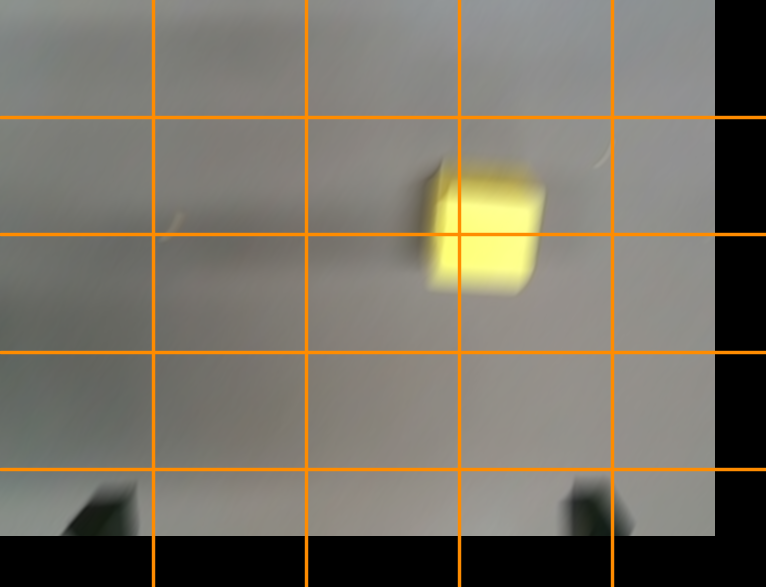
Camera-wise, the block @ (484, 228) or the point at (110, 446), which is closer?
The block @ (484, 228).
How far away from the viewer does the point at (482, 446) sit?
About 0.485 metres.
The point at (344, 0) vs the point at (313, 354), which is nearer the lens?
The point at (344, 0).
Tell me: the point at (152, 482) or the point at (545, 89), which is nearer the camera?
The point at (545, 89).
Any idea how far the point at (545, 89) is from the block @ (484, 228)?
About 0.086 metres.
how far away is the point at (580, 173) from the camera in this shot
About 0.408 metres.
